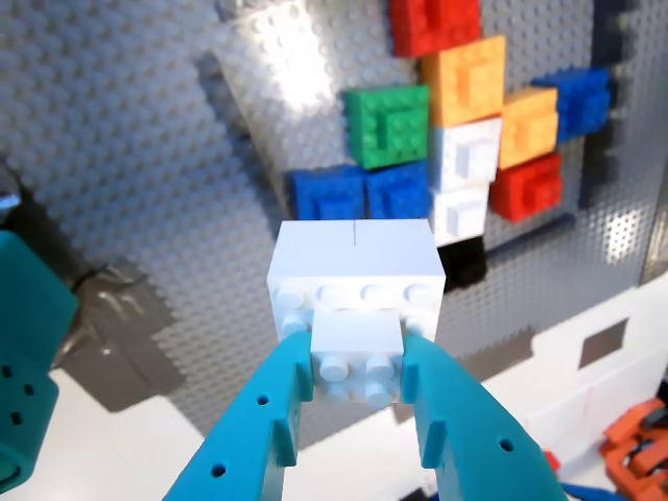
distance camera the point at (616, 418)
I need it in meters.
Approximately 0.453 m.
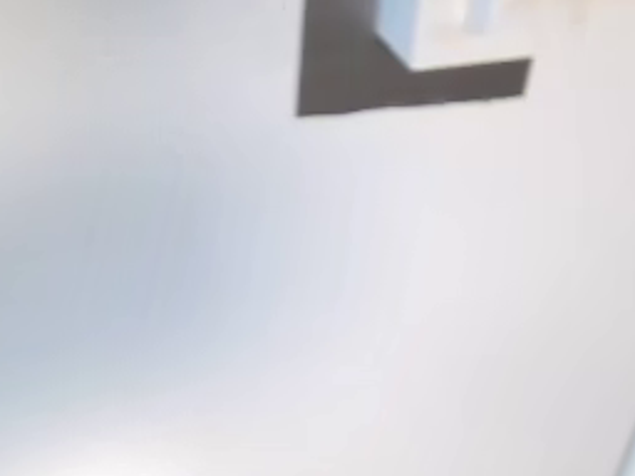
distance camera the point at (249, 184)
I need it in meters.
Approximately 0.173 m.
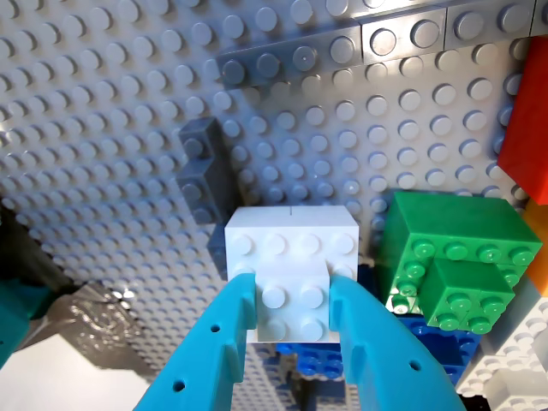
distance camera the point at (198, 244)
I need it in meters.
Approximately 0.110 m.
